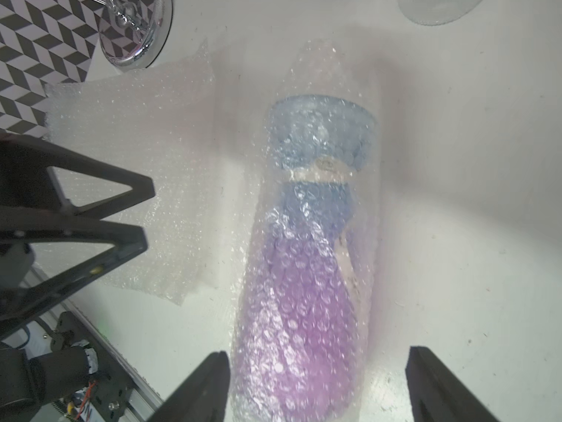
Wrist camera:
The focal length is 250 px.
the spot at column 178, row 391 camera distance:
71 millimetres
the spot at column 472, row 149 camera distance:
212 millimetres
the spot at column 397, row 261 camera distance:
227 millimetres
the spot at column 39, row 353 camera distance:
418 millimetres
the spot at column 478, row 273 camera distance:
200 millimetres
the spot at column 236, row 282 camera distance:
298 millimetres
